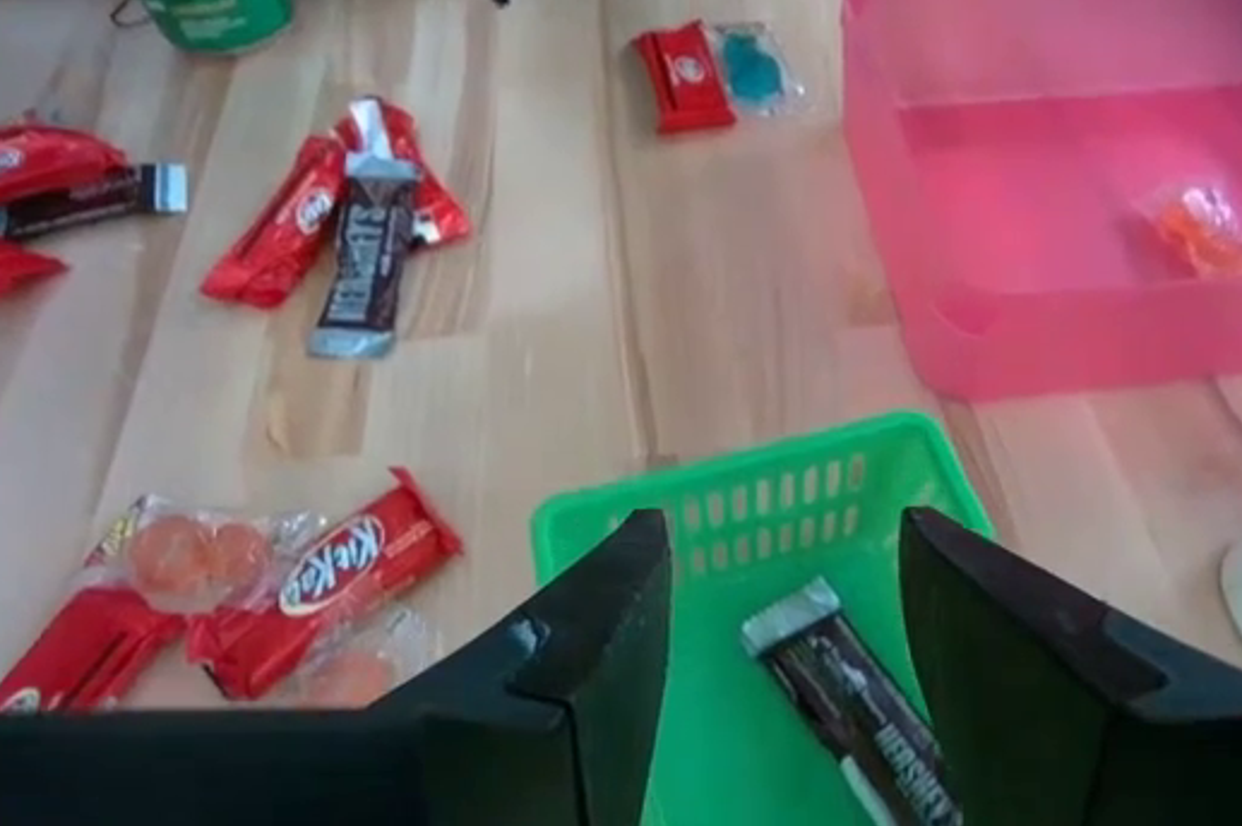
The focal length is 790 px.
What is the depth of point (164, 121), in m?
0.37
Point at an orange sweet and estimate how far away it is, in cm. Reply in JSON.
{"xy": [1195, 224], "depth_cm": 31.7}
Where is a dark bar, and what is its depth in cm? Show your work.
Position in the image: (851, 707)
Edge pixels: (834, 754), (909, 702)
Apparent span = sqrt((909 - 834)**2 + (754 - 702)**2) = 91 px
Physical span ~ 2.5 cm
Distance = focal length * physical span / apparent span = 790 * 2.5 / 91 = 21.7 cm
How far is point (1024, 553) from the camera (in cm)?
25.6
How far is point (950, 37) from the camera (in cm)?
34.8
